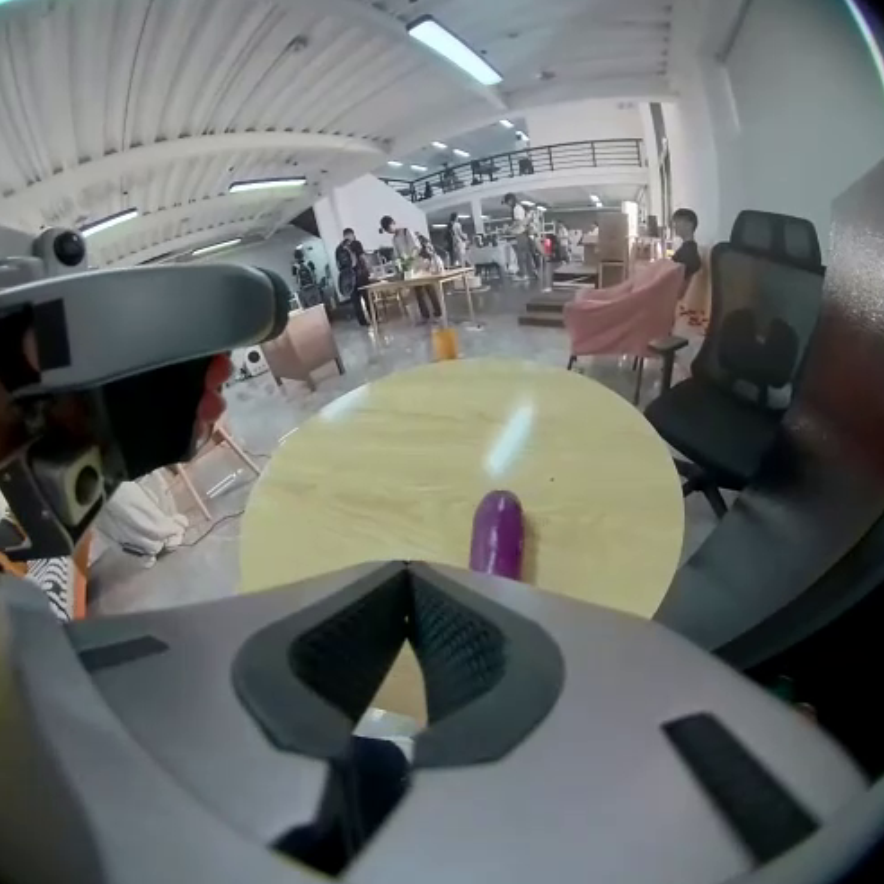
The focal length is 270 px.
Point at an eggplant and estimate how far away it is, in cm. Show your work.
Pixel: (498, 529)
Opposite edges: (473, 532), (524, 536)
Size in the image = √((524 - 473)² + (536 - 532)²) = 51 px
Physical size ≈ 4.5 cm
Depth = focal length · physical size / size in the image = 270 · 4.5 / 51 = 23.8 cm
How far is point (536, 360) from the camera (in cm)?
219.5
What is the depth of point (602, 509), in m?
0.24
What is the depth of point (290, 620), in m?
0.06
